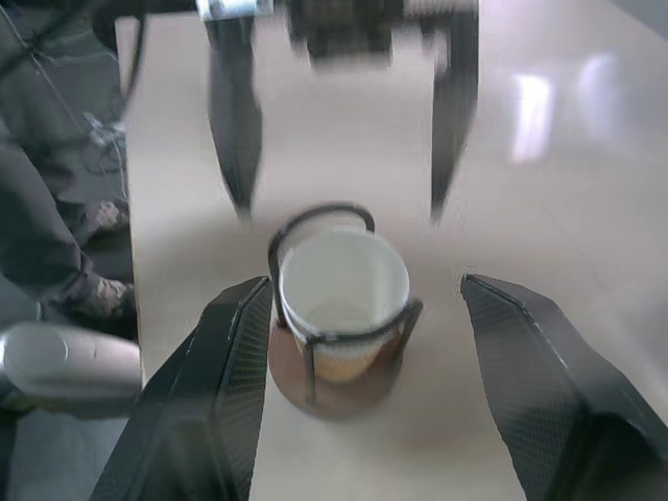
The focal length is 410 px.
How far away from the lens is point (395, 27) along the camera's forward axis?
145mm

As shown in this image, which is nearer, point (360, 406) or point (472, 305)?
point (472, 305)

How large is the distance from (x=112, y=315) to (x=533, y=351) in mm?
1190

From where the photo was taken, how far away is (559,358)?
0.210ft

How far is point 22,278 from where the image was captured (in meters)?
0.939

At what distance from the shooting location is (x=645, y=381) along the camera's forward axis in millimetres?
315

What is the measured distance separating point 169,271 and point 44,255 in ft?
2.490

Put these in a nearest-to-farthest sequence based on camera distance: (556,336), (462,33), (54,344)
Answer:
(556,336), (462,33), (54,344)

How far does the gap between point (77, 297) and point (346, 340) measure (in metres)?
1.036

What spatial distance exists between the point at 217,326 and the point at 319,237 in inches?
7.02

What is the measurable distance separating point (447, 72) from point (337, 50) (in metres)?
0.041

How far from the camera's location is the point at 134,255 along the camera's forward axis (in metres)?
0.370

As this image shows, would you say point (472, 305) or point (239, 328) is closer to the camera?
point (239, 328)

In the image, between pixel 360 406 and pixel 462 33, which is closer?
pixel 462 33

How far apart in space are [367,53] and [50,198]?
100.5 centimetres

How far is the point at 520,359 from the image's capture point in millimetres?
74

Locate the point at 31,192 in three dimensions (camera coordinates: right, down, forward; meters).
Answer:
(-0.620, -0.121, 0.852)

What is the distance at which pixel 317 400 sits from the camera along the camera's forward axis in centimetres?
29.8

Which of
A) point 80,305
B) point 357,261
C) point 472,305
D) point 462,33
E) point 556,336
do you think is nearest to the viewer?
point 556,336

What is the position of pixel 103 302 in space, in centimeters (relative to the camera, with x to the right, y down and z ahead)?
(-58.2, 13.3, 106.1)

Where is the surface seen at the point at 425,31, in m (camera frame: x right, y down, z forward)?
(0.034, -0.077, 0.144)

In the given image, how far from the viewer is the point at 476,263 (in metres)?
0.370

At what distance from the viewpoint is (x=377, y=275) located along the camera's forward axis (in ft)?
0.894
